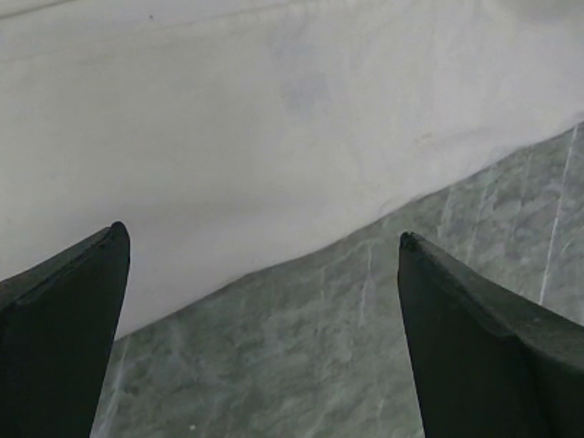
estimated depth of the surface at (495, 15) = 371 millimeters
the surface at (490, 151) camera depth = 373 millimeters
camera proximity the surface at (266, 318) vs the surface at (94, 214) = the surface at (94, 214)
the surface at (294, 253) or the surface at (58, 216) farther away = the surface at (294, 253)
distance camera to the surface at (149, 393) = 286 millimeters
the surface at (294, 253)–the surface at (495, 15) distance = 215 millimeters
